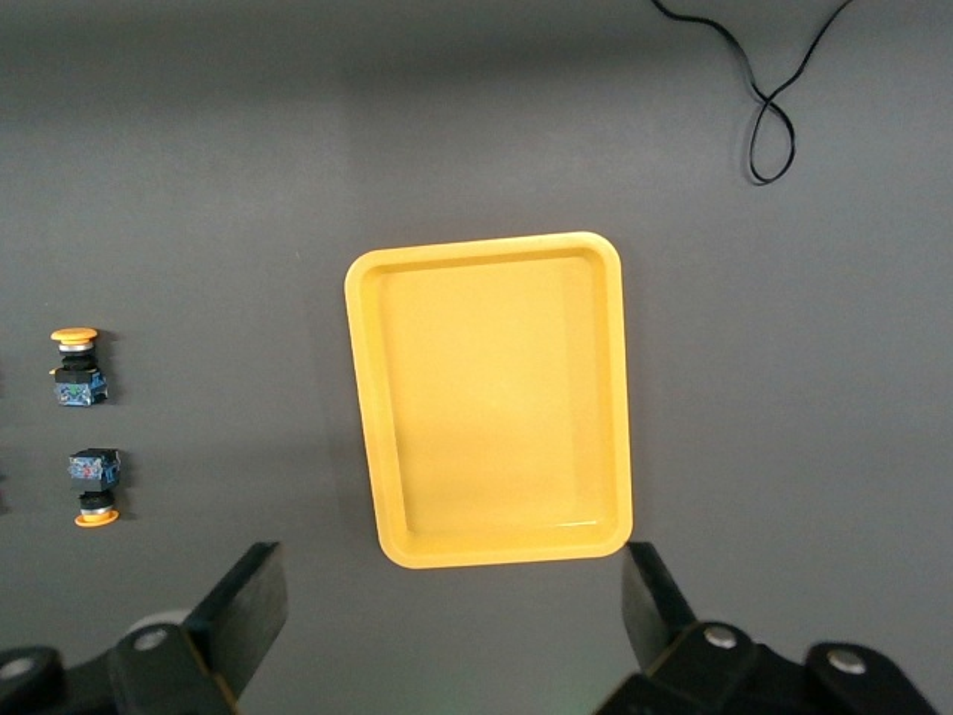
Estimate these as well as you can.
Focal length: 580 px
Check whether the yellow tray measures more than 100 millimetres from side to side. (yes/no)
yes

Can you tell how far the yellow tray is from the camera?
It's 585 millimetres away.

